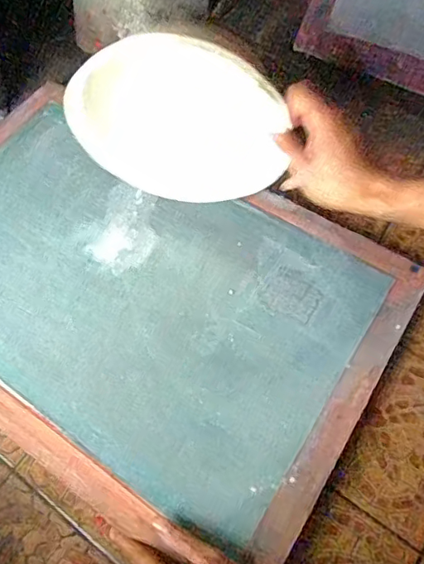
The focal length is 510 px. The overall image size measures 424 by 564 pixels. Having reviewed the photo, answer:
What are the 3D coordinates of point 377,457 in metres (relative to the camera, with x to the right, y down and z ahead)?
(0.180, 0.193, 0.593)

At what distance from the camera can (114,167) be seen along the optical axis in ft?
2.050

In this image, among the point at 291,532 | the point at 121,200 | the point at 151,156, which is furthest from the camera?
the point at 121,200

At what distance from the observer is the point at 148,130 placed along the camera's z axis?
550 millimetres

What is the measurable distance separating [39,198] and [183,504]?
0.453m

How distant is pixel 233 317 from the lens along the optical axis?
0.635 m

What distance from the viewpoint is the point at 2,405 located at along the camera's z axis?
570 millimetres

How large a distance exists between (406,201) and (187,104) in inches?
8.87

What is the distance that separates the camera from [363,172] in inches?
17.80

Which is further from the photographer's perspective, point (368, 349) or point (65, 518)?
point (368, 349)

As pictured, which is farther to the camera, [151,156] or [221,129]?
[151,156]

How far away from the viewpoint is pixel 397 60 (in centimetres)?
85.0

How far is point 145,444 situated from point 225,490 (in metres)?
0.096

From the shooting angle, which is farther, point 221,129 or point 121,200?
point 121,200

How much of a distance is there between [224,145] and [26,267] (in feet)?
1.030

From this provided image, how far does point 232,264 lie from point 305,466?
25.6cm

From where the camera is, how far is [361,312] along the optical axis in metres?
0.649

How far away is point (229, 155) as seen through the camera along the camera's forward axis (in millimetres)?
557

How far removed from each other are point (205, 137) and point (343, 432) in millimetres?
351

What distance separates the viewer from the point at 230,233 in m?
0.695

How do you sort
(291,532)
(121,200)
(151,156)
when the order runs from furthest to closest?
(121,200)
(151,156)
(291,532)

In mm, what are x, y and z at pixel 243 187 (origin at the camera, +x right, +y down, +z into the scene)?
(35, -112, 596)

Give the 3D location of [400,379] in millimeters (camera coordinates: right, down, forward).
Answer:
(220, 114, 635)
